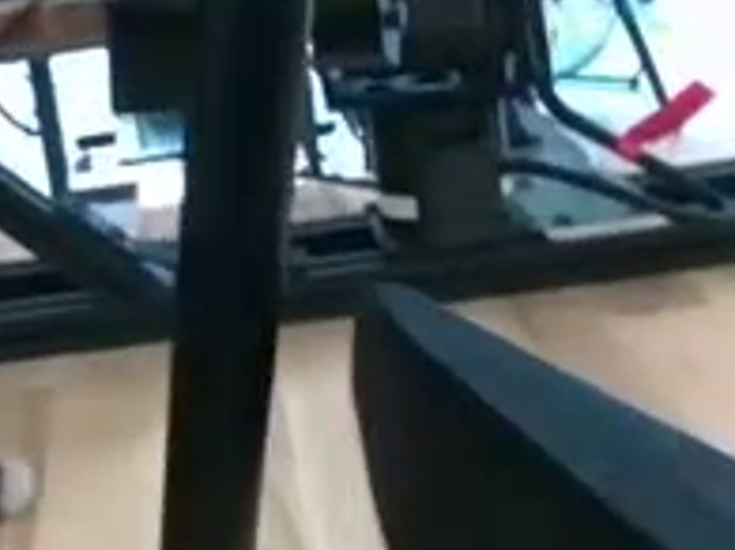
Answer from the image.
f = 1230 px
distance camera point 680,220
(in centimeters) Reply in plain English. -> The distance from the camera to point 680,220 is 55.0 cm.
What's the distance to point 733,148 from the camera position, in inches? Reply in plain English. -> The camera sees point 733,148 at a depth of 24.7 in.
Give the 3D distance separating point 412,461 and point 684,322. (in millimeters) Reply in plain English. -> Point 684,322 lies at a distance from point 412,461 of about 426 mm.
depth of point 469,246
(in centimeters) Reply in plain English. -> Looking through the camera, point 469,246 is about 53.9 cm away.
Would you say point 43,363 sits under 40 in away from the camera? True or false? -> true
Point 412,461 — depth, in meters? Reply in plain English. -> In camera coordinates, point 412,461 has a depth of 0.097 m.
